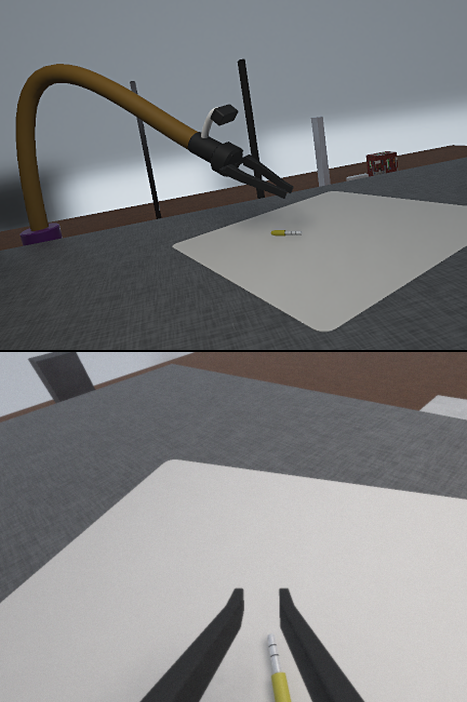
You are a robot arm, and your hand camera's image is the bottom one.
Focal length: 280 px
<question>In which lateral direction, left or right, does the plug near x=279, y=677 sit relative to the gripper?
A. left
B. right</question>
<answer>B</answer>
